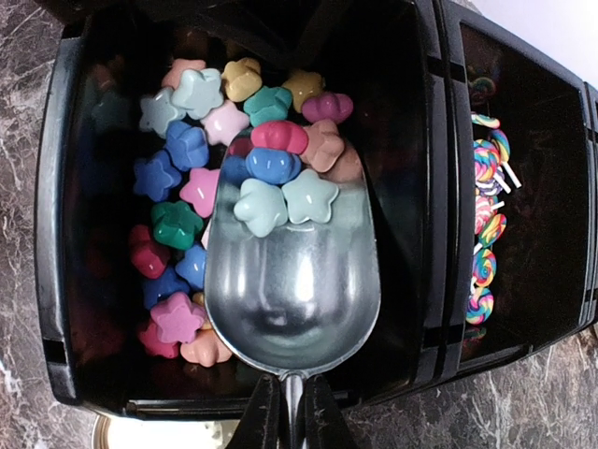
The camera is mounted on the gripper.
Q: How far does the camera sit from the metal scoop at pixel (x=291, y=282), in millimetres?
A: 118 mm
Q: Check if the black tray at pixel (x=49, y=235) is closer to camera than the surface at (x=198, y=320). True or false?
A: true
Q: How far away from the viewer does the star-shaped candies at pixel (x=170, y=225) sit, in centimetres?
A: 12.7 cm
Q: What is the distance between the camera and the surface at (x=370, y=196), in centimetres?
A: 12.3 cm
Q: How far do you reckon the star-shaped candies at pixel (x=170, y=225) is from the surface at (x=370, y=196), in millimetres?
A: 82 mm
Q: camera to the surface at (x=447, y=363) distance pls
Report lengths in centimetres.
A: 9.1 cm
